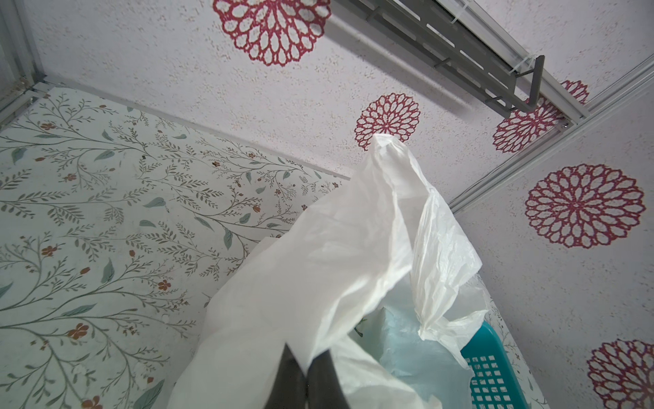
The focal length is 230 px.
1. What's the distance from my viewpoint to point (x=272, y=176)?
roughly 21.2 inches
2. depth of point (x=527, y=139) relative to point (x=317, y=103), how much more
roughly 5.1 inches
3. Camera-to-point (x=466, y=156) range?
roughly 27.8 inches
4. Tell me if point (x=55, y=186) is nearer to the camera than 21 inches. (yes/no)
yes
